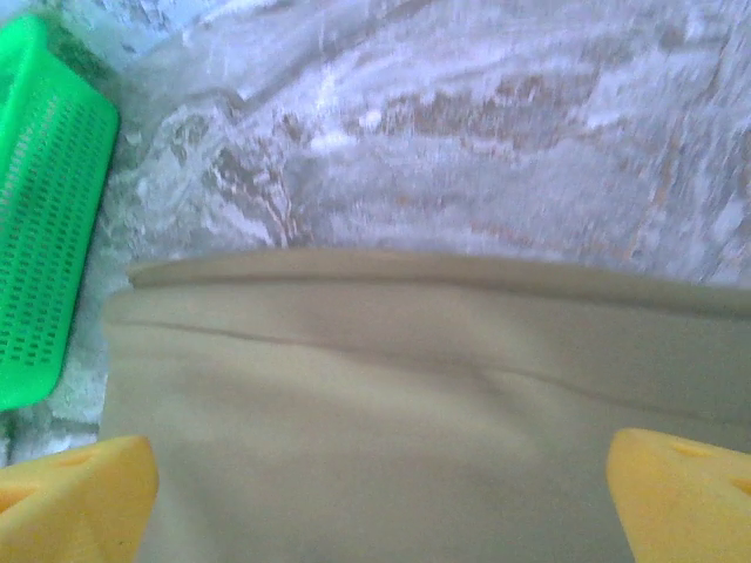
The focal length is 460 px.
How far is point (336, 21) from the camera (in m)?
0.328
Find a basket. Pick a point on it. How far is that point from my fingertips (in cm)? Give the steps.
Where the fingertips would meet: pixel (382, 455), depth ≈ 9.3 cm
Basket: pixel (59, 126), depth ≈ 40.0 cm
Forward = object depth − fingertip depth = 40.0 − 9.3 = 30.7 cm
Right of the fingertips ≈ -28.1 cm
Down from the fingertips ≈ -17.3 cm
Straight-line distance = √(forward² + right² + down²) = √(30.7² + (-28.1)² + (-17.3)²) = 45.1 cm
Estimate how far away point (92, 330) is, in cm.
40.2
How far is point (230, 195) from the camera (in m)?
0.343
